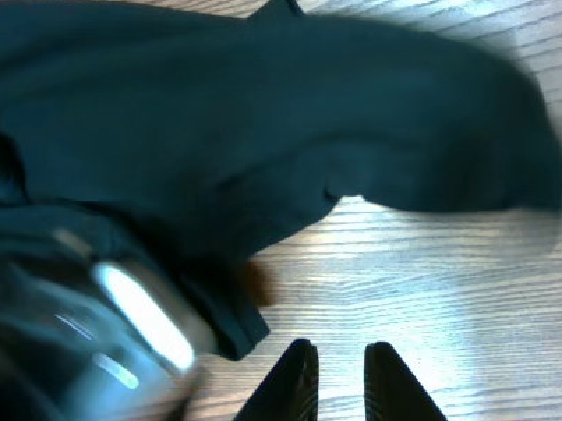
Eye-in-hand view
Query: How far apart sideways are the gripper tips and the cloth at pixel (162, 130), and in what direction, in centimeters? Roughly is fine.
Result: 13 cm left.
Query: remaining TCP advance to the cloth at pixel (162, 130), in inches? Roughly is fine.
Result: 9 in.
